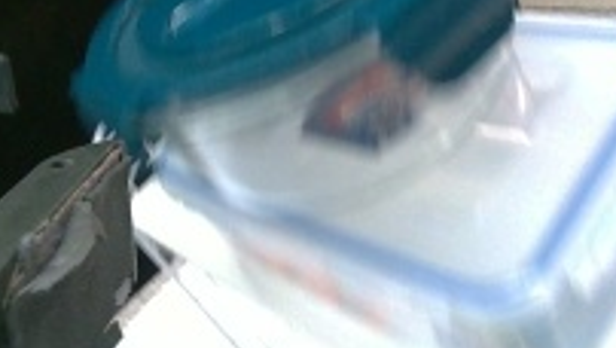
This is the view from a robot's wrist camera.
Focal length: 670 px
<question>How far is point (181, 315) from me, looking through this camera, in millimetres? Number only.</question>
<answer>629</answer>
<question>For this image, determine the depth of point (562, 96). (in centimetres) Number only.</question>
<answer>21.6</answer>
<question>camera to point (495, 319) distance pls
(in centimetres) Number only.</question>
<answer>17.8</answer>
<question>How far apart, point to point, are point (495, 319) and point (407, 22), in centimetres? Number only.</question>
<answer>8.2</answer>
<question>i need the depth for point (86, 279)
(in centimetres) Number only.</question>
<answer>8.1</answer>
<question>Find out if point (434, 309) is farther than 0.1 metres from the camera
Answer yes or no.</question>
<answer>Yes</answer>
